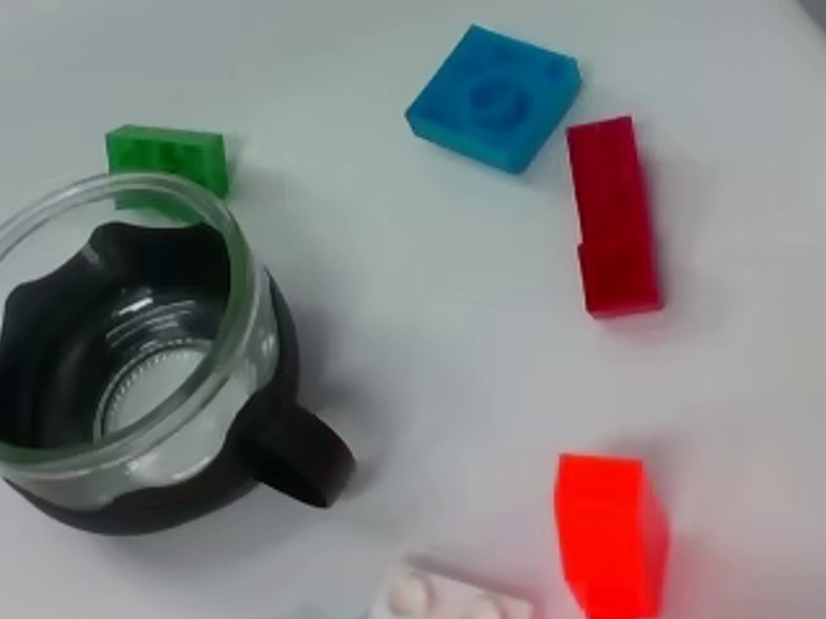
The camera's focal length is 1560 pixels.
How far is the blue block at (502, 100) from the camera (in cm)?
39.9
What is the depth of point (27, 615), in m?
0.36
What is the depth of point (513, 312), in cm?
35.9
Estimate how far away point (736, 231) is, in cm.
35.2
